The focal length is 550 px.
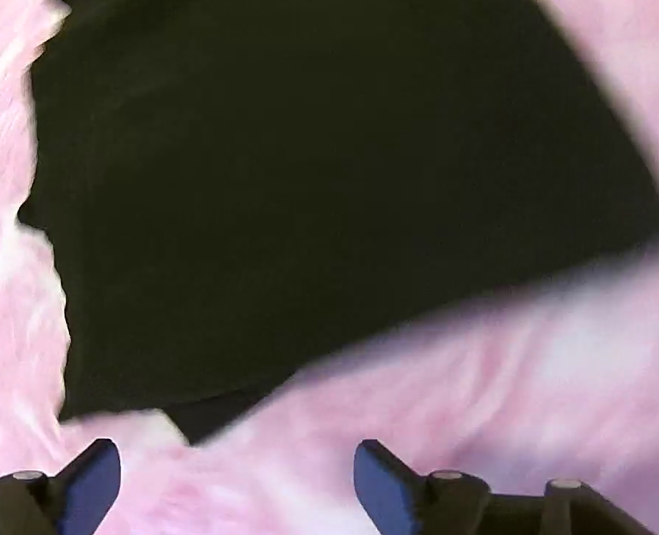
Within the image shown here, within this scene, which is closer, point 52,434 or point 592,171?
point 592,171

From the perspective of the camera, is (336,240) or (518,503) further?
(336,240)

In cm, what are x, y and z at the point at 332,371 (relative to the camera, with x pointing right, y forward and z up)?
(0.2, 25.1, -4.8)

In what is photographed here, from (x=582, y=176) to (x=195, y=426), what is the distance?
229 mm

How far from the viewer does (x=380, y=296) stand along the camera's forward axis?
0.801 ft

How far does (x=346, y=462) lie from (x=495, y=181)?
0.460 ft

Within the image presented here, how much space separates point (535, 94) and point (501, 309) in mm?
95

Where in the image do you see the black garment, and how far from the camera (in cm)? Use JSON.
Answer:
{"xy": [322, 159], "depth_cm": 26.7}

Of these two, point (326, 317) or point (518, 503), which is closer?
point (518, 503)

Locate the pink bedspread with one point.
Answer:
(652, 401)

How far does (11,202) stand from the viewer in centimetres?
45.8

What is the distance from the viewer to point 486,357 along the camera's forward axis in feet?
0.726

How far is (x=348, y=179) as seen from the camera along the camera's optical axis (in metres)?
0.258

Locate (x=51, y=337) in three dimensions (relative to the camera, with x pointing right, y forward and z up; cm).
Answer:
(-20.6, 37.1, -4.9)

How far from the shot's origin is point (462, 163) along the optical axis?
0.233 meters

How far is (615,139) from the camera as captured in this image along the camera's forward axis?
0.206 m

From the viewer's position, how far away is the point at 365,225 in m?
0.251

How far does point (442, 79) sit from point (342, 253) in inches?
3.75

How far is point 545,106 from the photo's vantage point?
0.220m
